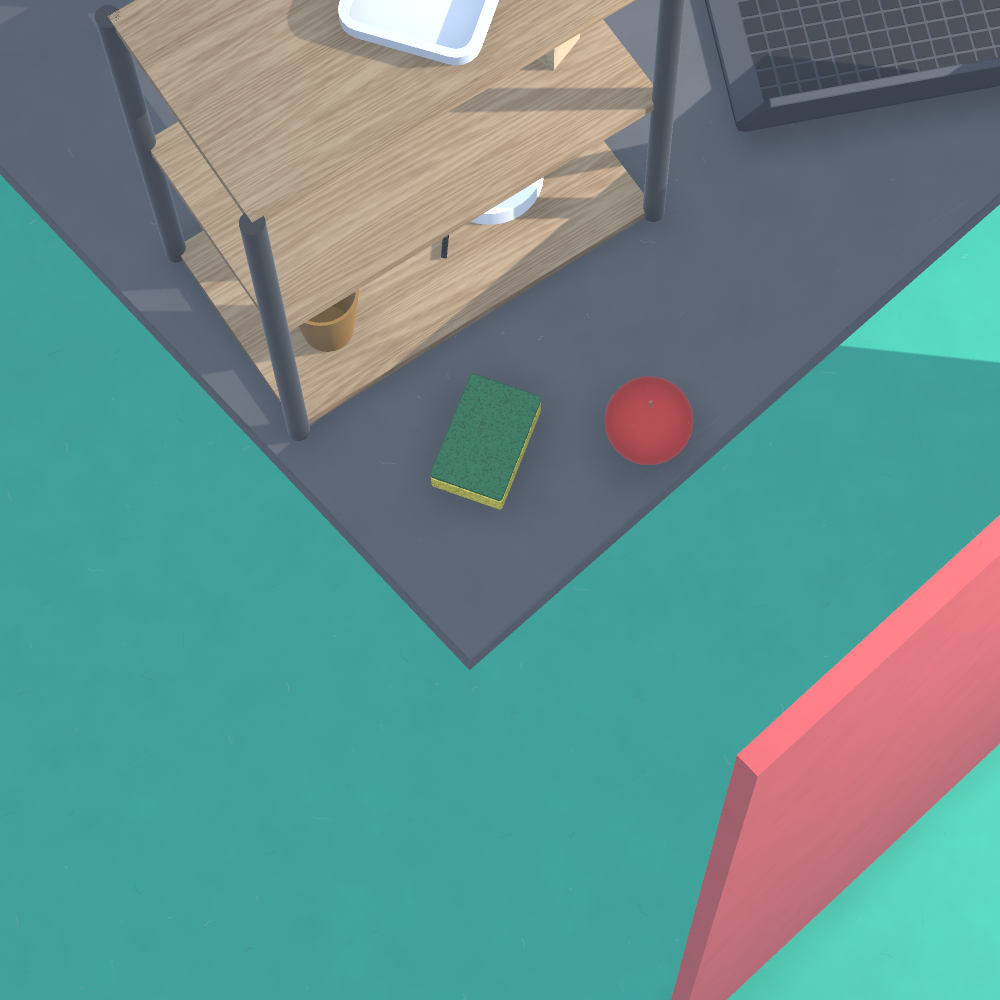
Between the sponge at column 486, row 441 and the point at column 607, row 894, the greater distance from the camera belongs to the point at column 607, row 894.
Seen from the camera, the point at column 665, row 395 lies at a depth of 247 cm.
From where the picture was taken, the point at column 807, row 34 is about 266 cm away.
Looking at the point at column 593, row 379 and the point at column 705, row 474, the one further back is the point at column 705, row 474.
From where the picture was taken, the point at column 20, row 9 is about 269 cm away.
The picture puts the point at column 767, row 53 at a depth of 265 cm.
